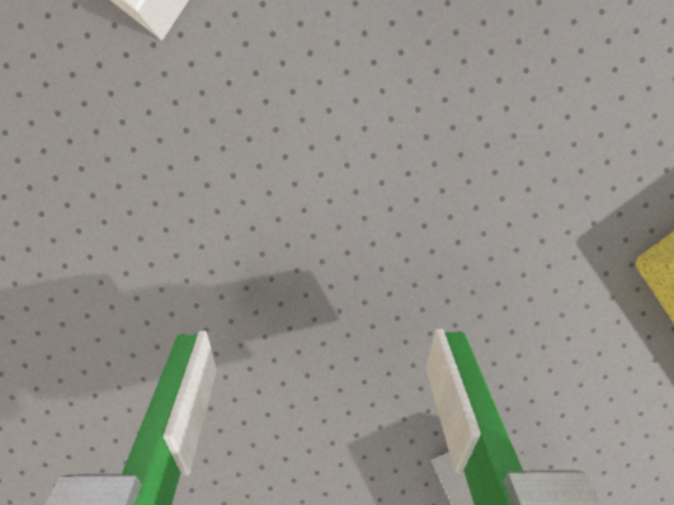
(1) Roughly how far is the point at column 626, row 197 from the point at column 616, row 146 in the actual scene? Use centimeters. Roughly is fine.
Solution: Estimated: 2 centimeters.
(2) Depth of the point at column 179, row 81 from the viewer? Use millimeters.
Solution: Its depth is about 155 millimeters.
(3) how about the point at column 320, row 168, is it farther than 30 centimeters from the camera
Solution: No
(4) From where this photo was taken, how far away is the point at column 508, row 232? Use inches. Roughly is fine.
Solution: Depth: 7 inches.
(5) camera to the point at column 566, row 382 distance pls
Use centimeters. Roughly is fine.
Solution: Close to 18 centimeters.
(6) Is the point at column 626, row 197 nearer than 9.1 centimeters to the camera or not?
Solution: No
